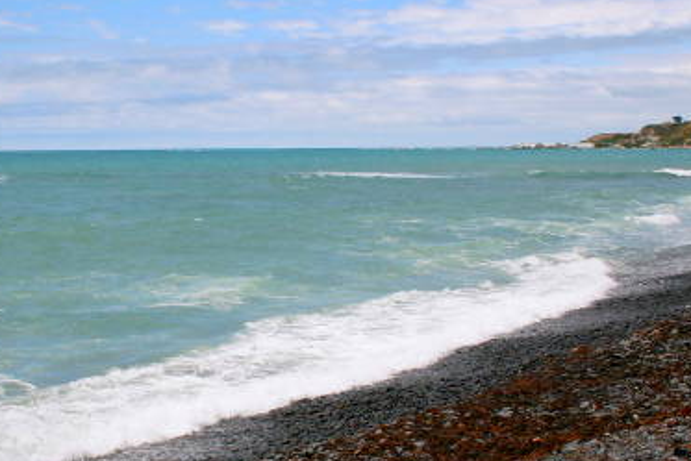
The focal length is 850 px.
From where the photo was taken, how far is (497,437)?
10041 mm

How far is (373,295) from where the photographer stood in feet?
73.1

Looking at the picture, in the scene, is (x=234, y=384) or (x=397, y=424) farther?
(x=234, y=384)

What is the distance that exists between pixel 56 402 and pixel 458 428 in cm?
657

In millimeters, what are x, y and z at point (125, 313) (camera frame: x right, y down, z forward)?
(-5316, 2014, 20064)

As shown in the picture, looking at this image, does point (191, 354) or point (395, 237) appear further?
point (395, 237)

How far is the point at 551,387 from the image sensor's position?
12.1 metres

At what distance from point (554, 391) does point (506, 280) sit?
12567 millimetres

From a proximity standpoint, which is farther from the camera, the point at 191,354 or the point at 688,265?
the point at 688,265

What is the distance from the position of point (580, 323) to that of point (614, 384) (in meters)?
5.92

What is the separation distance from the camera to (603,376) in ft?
40.6

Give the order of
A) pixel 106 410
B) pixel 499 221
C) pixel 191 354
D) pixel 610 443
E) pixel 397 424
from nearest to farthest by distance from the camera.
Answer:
pixel 610 443 < pixel 397 424 < pixel 106 410 < pixel 191 354 < pixel 499 221

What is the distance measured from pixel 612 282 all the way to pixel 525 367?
1013 cm

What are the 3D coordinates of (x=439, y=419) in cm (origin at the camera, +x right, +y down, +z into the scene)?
(120, 242, 1097)

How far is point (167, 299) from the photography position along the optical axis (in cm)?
2200

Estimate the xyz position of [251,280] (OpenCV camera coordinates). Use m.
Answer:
(-2.81, 1.49, 24.98)

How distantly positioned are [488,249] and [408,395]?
19.3 metres

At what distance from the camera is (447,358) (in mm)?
15420

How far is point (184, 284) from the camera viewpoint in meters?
24.4

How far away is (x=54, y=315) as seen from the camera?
1987 centimetres

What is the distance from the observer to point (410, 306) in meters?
20.7

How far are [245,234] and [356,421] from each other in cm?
2583

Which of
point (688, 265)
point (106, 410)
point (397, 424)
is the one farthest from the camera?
point (688, 265)
